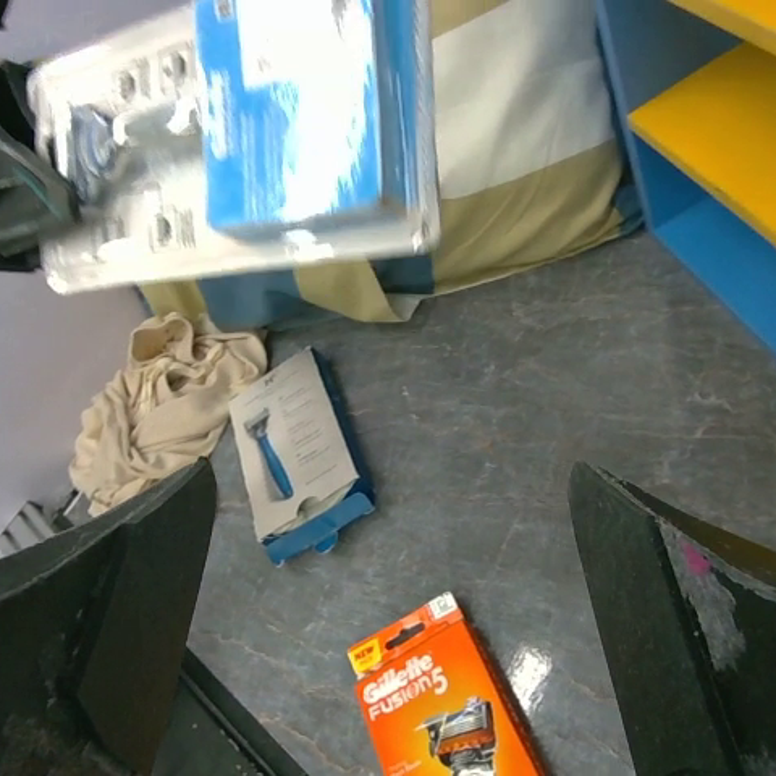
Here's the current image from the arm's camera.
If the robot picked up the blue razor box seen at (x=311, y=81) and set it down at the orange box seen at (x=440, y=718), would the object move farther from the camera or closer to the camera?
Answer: Farther
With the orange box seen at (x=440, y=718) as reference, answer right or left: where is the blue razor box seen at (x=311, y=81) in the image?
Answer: Left
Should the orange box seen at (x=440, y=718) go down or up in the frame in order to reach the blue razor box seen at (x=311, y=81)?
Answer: Up
